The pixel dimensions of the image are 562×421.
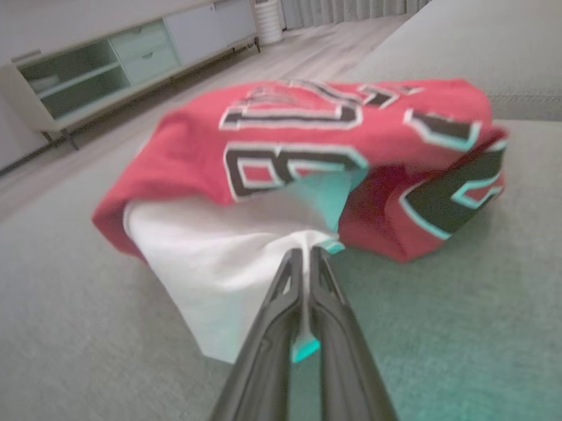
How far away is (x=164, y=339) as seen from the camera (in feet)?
0.469

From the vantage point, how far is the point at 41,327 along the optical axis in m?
0.178

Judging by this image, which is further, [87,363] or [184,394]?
[87,363]

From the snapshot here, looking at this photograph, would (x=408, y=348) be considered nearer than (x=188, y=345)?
Yes

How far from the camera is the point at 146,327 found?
6.00 inches

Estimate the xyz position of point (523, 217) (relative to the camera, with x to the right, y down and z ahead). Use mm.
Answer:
(125, 3, 138)

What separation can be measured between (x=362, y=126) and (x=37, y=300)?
0.781 feet

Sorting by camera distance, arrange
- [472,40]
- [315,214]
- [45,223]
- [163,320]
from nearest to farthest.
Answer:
[315,214], [163,320], [45,223], [472,40]

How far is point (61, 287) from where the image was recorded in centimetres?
20.2

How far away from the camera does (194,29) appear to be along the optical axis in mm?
2338

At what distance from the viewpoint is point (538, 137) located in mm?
197

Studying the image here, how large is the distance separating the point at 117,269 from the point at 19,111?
2.258 m

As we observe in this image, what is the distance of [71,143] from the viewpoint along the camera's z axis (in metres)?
1.852

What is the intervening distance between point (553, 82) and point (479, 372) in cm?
43.3

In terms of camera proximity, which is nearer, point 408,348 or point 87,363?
point 408,348

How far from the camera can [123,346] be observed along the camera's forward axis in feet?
0.485

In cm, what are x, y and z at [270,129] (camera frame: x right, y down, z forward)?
(-0.4, -3.4, 12.4)

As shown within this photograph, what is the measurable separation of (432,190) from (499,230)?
5.2 cm

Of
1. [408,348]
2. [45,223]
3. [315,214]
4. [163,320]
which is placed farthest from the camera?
[45,223]

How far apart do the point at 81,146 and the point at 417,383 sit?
2.279 m

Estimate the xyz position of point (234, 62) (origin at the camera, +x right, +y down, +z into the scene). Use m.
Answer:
(-0.443, -1.431, 2.940)

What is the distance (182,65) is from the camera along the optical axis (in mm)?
2321

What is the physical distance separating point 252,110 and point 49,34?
93.07 inches
